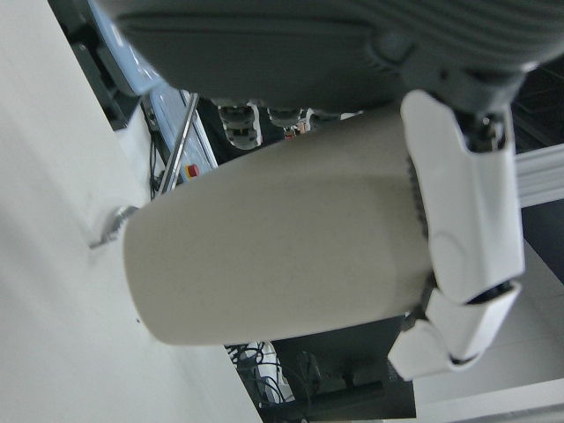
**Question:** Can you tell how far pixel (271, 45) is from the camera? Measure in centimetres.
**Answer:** That's 7.7 cm.

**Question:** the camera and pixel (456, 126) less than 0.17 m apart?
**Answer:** yes

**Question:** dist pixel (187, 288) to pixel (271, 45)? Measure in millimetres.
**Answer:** It comes to 78 mm.

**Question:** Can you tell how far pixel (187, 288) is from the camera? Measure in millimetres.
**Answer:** Maybe 125 mm.

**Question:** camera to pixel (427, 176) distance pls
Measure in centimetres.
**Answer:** Close to 8.0 cm.

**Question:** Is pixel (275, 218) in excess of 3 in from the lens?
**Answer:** yes

